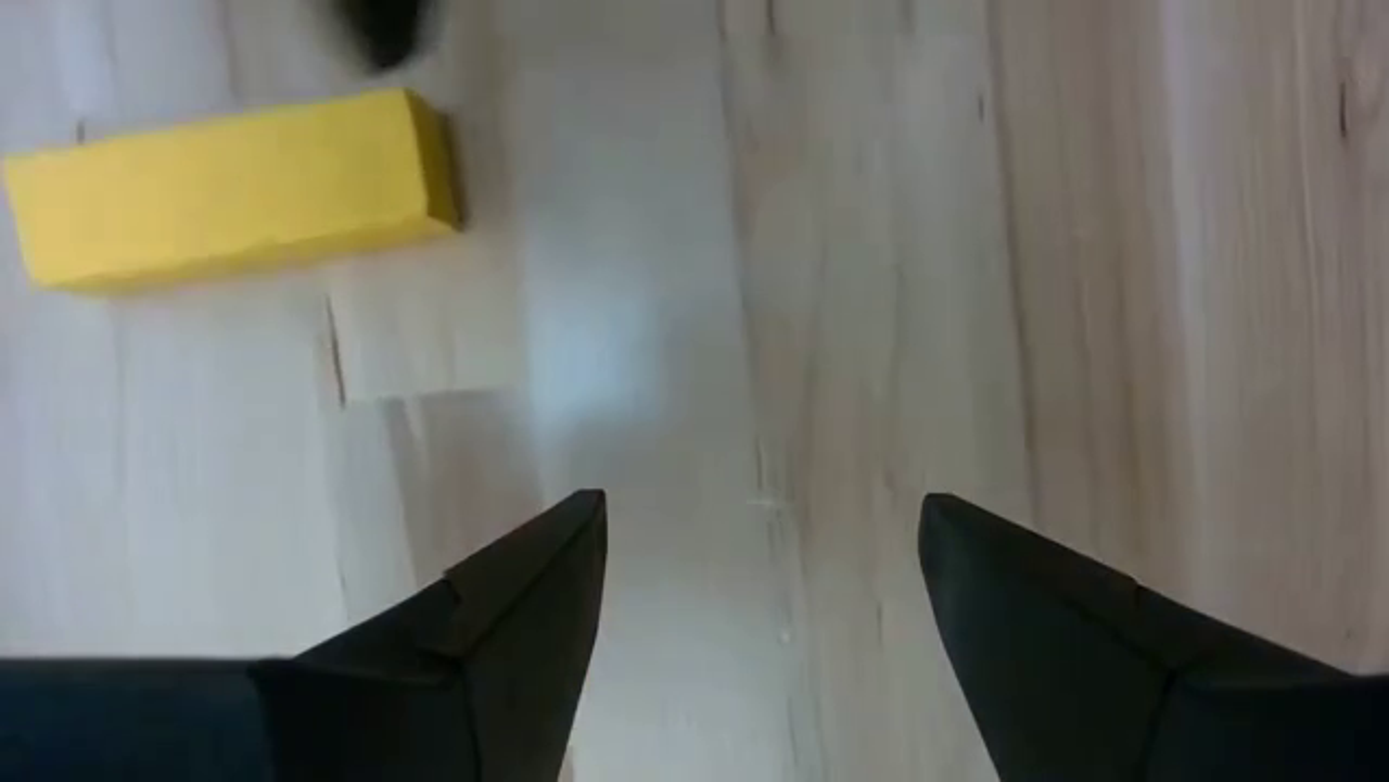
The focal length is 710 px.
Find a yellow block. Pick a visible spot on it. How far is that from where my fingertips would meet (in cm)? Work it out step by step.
Where the fingertips would meet: pixel (766, 521), depth ≈ 11.0 cm
Yellow block: pixel (287, 185), depth ≈ 12.6 cm
Forward = object depth − fingertip depth = 12.6 − 11.0 = 1.6 cm
Right of the fingertips ≈ -8.5 cm
Down from the fingertips ≈ -5.8 cm
Total distance = √(forward² + right² + down²) = √(1.6² + (-8.5)² + (-5.8)²) = 10.4 cm
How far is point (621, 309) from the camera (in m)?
0.14
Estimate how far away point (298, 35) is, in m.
0.14
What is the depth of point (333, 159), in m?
0.13
